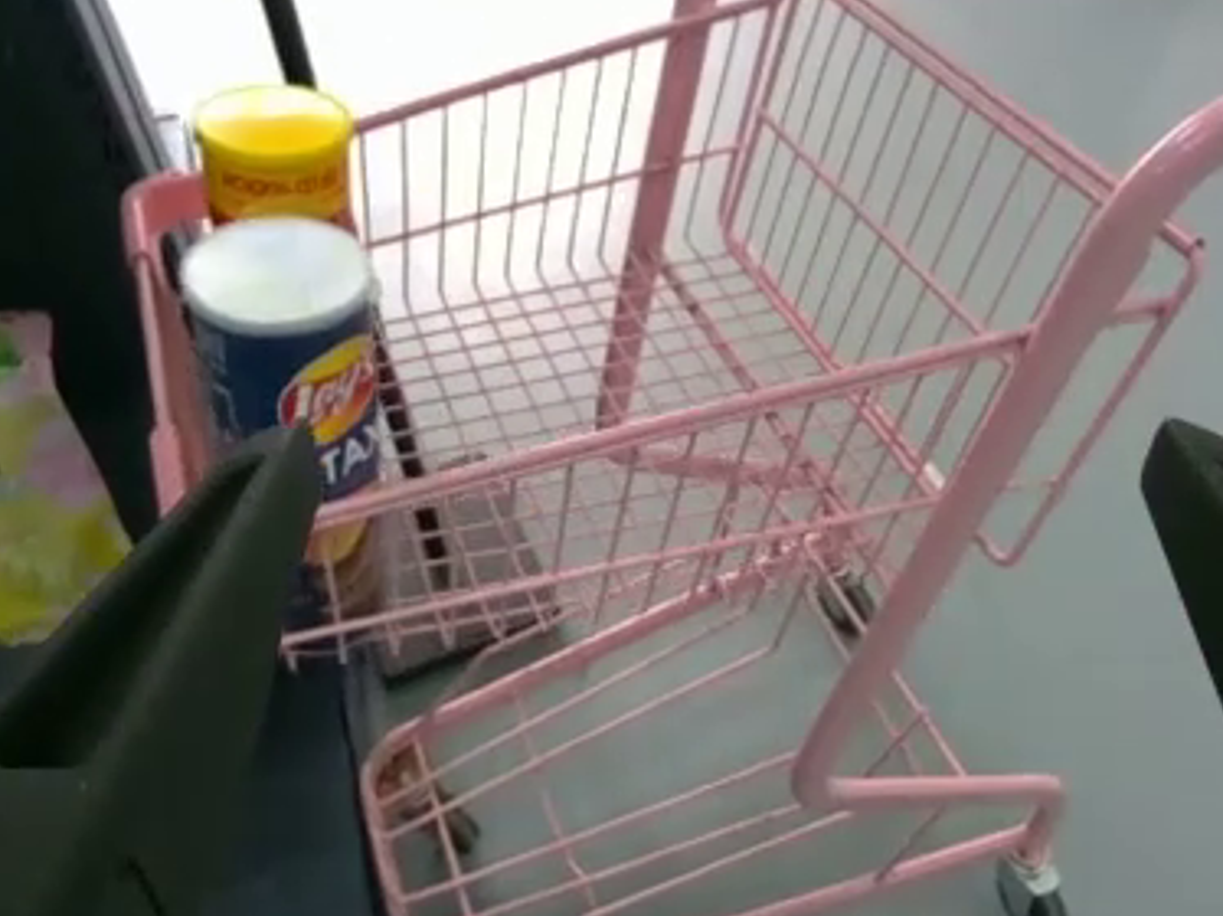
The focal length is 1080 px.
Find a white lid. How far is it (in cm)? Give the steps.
Position in the image: (279, 279)
Edges: (181, 276), (374, 276)
Span in the image = 374 - 181 = 193 px
Physical span ≈ 6.9 cm
Depth = focal length * physical span / span in the image = 1080 * 6.9 / 193 = 38.6 cm
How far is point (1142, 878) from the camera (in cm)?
108.1
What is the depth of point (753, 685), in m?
1.217
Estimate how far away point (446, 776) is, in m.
1.110
